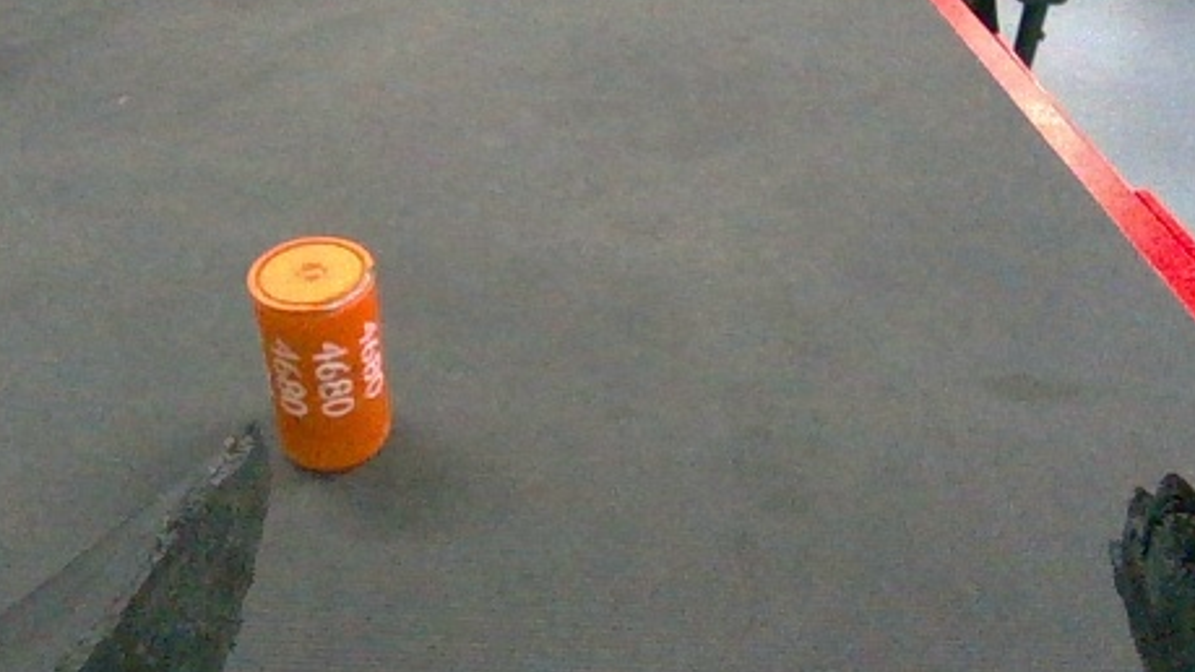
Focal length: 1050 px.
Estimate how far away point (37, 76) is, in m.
0.741
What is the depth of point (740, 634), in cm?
34.8
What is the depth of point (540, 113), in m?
0.706
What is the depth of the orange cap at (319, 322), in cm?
40.4
